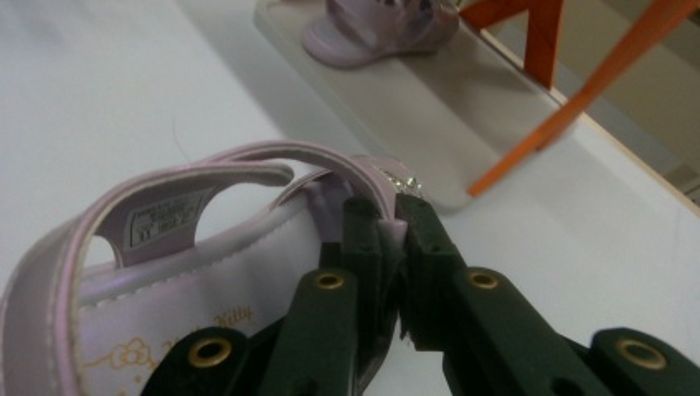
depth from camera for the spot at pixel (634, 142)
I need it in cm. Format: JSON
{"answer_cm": 139.2}
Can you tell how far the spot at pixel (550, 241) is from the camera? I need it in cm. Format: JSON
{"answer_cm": 26.4}
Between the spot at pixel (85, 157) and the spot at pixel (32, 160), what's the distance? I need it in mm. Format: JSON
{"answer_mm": 21}
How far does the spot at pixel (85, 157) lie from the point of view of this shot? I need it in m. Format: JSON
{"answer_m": 0.184}
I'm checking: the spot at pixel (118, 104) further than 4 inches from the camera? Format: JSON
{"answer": true}
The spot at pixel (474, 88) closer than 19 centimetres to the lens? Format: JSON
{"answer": false}
